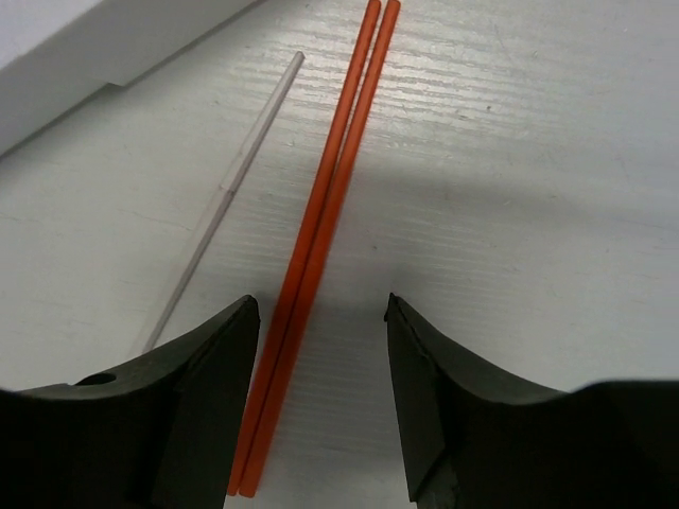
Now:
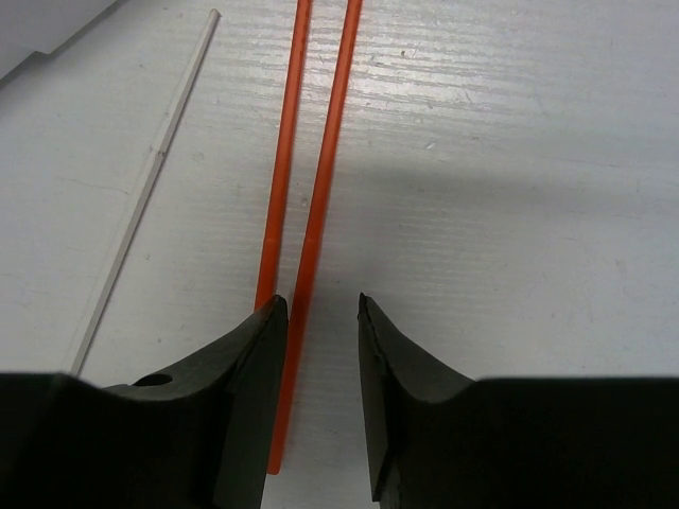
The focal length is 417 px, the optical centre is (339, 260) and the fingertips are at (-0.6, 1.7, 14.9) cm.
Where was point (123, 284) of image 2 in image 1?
[177, 319]
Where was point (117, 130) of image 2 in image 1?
[184, 166]
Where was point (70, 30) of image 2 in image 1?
[148, 64]
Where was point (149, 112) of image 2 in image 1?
[219, 150]
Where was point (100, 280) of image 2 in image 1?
[154, 313]
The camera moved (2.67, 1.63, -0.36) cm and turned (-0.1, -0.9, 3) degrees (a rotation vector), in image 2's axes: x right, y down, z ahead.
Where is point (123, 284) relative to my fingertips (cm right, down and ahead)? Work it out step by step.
In image 1: (177, 319)
Lens distortion: small
Corrected for the turn = (177, 319) rotated by (0.1, 0.9, -3) degrees = (188, 326)
Shift in x = 188 − 123 = 65 px
Pixels from centre = 188 − 339 = -151 px
Depth = (focal length × move right − pixels from centre × move ahead) ÷ shift = (417 × 2.67 − (-151) × (-0.36)) ÷ 65 = (1113.39 − 54.36) ÷ 65 = 1059.03 ÷ 65 = 16.3 cm
Right of the camera = (x − centre x) × depth ÷ focal length = (123 − 339) × 16.3 ÷ 417 = -8.4 cm
Down from the camera = (y − centre y) × depth ÷ focal length = (284 − 260) × 16.3 ÷ 417 = 0.9 cm
From the fingertips = (right, down, depth) − fingertips = (-8.4, 0.9, 16.3) − (-0.6, 1.7, 14.9) = (-7.8, -0.8, 1.4) cm
Between the fingers? no
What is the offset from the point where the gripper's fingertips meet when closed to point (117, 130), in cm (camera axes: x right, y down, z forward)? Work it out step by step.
In image 1: (184, 166)
Lens distortion: small
Corrected for the turn = (184, 166) rotated by (0.1, 0.9, -3) degrees = (187, 174)
Shift in x = 187 − 117 = 70 px
Pixels from centre = 187 − 339 = -152 px
Depth = (focal length × move right − pixels from centre × move ahead) ÷ shift = (417 × 2.67 − (-152) × (-0.36)) ÷ 70 = (1113.39 − 54.72) ÷ 70 = 1058.67 ÷ 70 = 15.1 cm
Right of the camera ≈ -8.2 cm
Down from the camera ≈ -4.8 cm
From the fingertips = (right, down, depth) − fingertips = (-8.2, -4.8, 15.1) − (-0.6, 1.7, 14.9) = (-7.6, -6.5, 0.2) cm
Between the fingers? no
